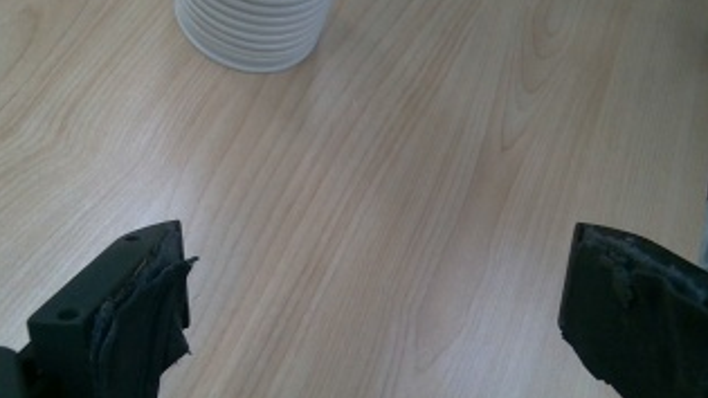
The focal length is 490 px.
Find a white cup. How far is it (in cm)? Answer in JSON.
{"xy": [250, 14], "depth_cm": 19.9}
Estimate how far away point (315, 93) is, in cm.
23.8
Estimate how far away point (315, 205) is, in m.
0.22
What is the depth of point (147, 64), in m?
0.22
